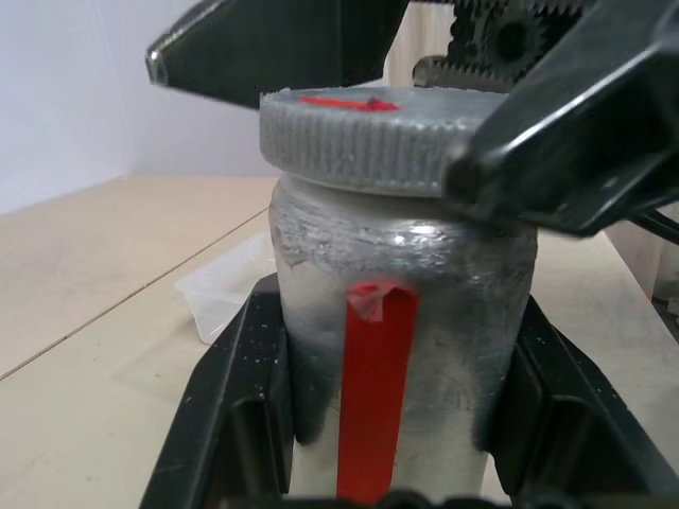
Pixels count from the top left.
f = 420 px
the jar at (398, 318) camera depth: 56 mm
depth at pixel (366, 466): 67 mm
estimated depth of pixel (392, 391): 60 mm
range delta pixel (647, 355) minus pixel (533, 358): 155 mm
